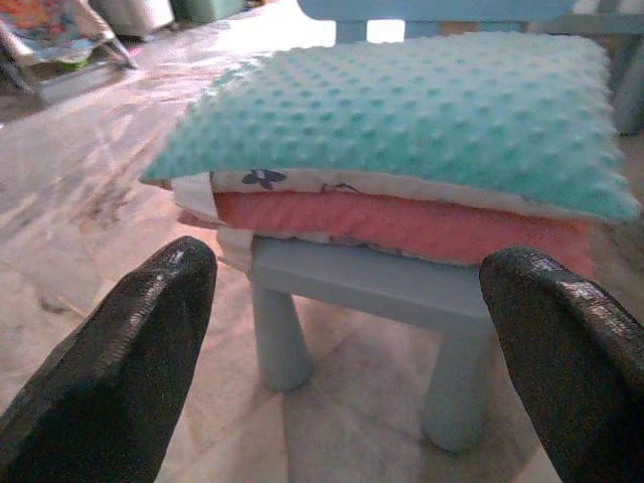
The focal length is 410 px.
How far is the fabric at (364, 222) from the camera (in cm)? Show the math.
Physical span ≈ 35.2 cm
Edges: (216, 203), (590, 251)
Apparent span = √((590 - 216)² + (251 - 203)²) = 377 px
Distance = focal length · physical span / apparent span = 410 · 35.2 / 377 = 38.3 cm
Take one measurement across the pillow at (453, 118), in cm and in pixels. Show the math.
Physical span ≈ 38.4 cm
Edges: (199, 101), (614, 130)
Apparent span = √((614 - 199)² + (130 - 101)²) = 416 px
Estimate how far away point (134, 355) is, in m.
0.062
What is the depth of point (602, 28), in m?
0.963
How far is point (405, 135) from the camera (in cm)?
33.5
